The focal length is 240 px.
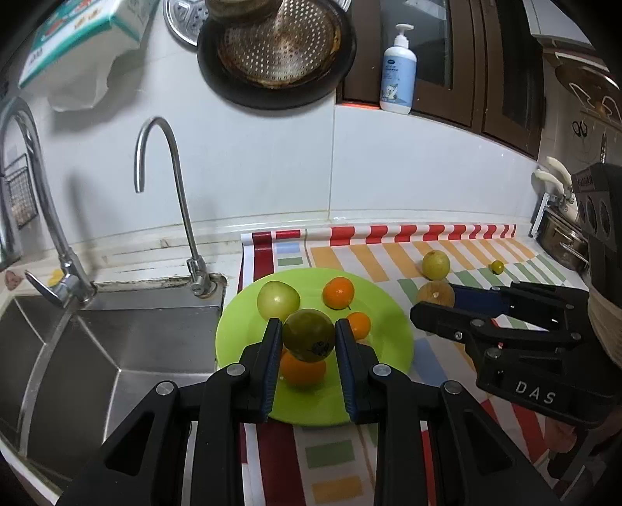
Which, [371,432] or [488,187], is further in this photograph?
[488,187]

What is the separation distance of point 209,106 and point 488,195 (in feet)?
2.05

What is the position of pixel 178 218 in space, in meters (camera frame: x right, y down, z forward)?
(-0.229, -0.082, 0.374)

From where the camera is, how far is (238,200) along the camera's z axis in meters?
0.38

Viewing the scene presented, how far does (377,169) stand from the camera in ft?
1.27

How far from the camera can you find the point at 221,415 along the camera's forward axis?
56mm

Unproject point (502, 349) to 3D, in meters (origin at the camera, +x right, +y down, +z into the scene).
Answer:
(0.082, 0.036, 0.071)

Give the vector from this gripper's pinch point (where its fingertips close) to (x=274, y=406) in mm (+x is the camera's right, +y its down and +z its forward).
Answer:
(-29, 90, 53)

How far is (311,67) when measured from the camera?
23.9 cm

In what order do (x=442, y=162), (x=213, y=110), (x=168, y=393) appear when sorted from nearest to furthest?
(x=168, y=393), (x=213, y=110), (x=442, y=162)

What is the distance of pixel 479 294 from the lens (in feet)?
0.43

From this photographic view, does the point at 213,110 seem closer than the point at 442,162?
Yes

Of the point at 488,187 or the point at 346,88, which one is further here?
the point at 488,187

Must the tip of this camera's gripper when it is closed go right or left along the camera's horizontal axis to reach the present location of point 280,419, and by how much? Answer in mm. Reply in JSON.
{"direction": "left", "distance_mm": 24}

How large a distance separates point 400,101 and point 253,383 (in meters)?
0.45

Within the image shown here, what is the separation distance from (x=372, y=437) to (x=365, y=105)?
1.597ft

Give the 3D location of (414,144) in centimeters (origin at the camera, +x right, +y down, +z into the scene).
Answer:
(19.5, -21.9, 36.6)

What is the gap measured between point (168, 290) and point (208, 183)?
0.618 feet

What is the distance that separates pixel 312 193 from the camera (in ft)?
1.30

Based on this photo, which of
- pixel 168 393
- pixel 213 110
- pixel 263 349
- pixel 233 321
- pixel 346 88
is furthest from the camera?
pixel 346 88

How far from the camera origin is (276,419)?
17.2 cm

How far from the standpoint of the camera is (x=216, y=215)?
0.39 metres

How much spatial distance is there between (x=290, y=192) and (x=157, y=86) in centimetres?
29.7

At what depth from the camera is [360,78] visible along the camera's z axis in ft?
1.11

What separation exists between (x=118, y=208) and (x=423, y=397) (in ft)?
1.63

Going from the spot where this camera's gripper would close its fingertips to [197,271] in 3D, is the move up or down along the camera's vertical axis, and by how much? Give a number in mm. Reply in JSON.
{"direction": "up", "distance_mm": 25}

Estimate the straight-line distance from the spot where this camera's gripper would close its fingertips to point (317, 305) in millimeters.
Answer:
177
